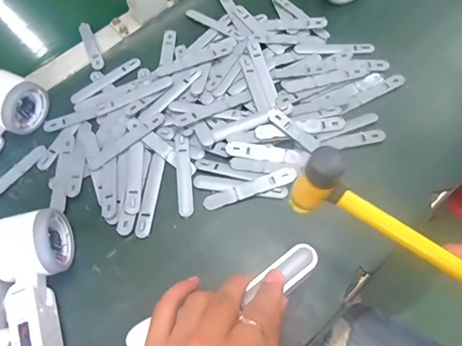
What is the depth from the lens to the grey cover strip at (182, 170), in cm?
39.6
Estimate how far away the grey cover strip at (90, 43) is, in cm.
49.0
